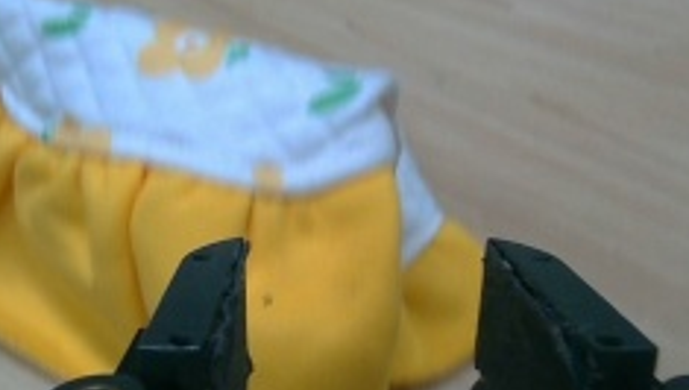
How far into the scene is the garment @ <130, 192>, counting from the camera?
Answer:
6.0 inches
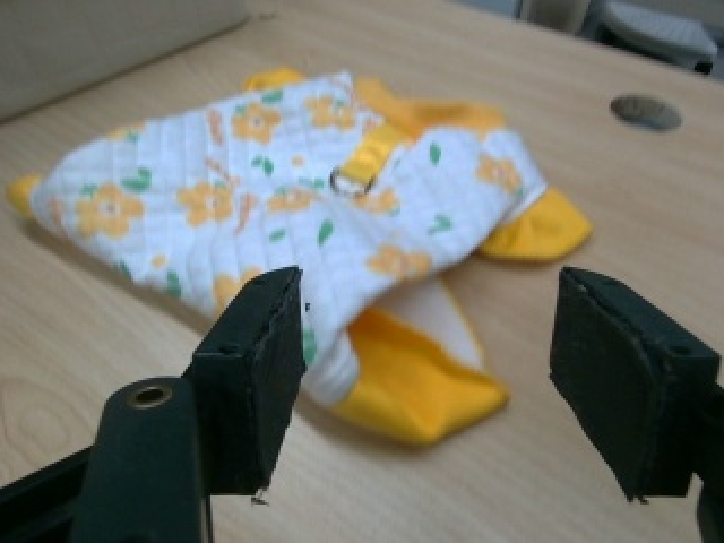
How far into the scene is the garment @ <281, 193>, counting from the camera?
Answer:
9.3 inches
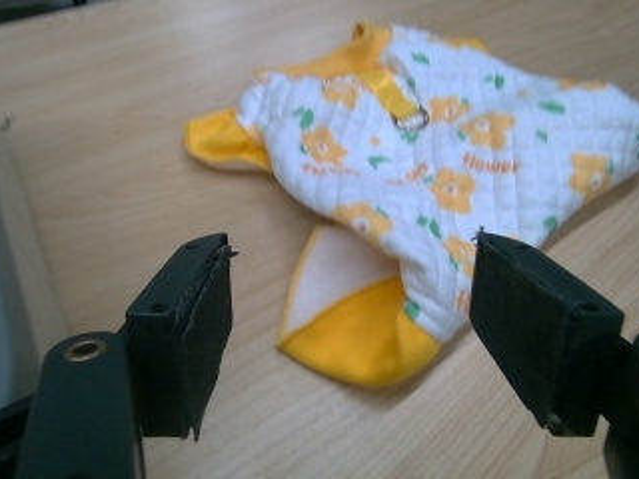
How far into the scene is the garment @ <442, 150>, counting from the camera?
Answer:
9.6 inches
